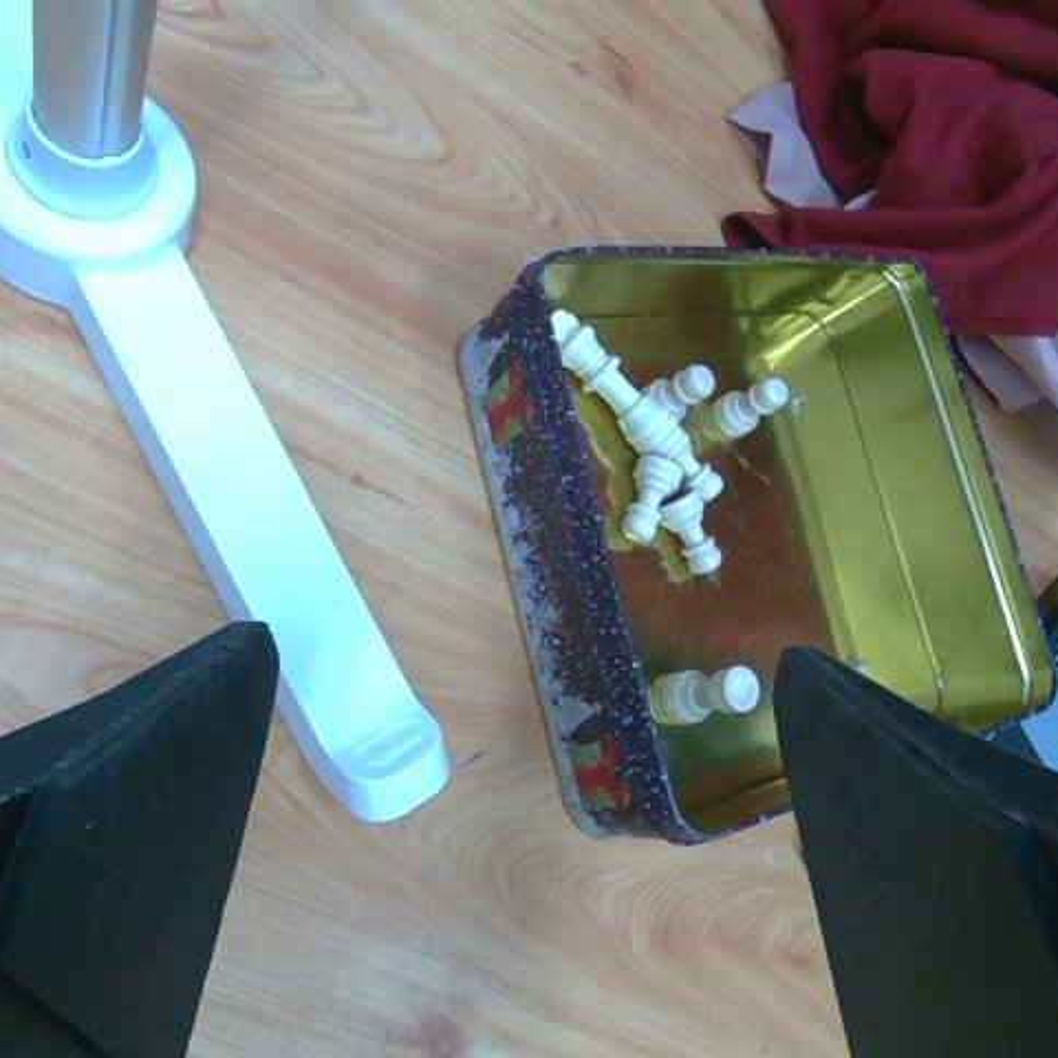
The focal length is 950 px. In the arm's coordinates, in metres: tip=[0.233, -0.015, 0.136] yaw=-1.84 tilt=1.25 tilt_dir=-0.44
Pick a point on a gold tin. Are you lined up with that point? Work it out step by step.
Gold tin: at (856, 519)
Where the gripper would land if lowered straight down: (334, 734)
Error right in the image: about 0.202 m
Error up in the image: about 0.099 m
Image right, in the arm's axes = (cos(yaw), sin(yaw)) = (cos(-1.84), sin(-1.84)) = (-0.266, -0.964)
Image up, in the arm's axes = (-sin(yaw), cos(yaw)) = (0.964, -0.266)
Move = error right * image right + error up * image up = 0.202 * (-0.266, -0.964) + 0.099 * (0.964, -0.266) = (0.042, -0.221) m
New position = tip + move = (0.233, -0.015) + (0.042, -0.221) = (0.275, -0.236) m
Length of the move = sqrt(0.042^2 + (-0.221)^2) = 0.225 m
Lined up (within 0.02 m)? 0.225 >= 0.02, so no
